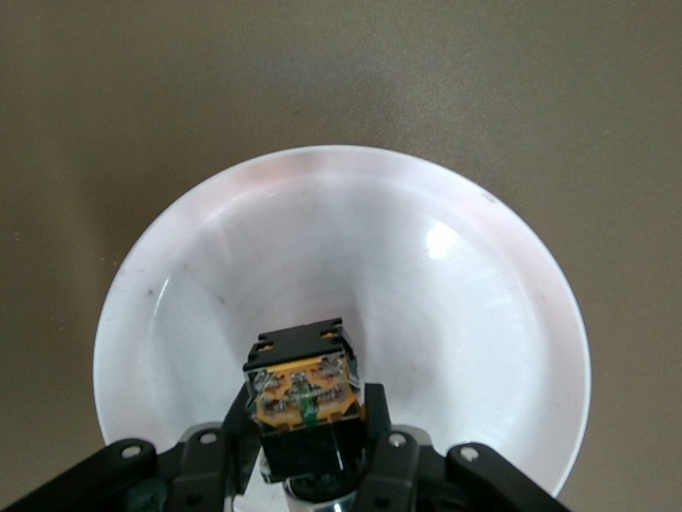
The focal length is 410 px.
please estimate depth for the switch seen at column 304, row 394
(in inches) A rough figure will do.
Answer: 5 inches.
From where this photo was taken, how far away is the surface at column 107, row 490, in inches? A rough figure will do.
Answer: 4 inches.
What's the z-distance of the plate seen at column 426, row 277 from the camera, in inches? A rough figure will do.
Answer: 6 inches.
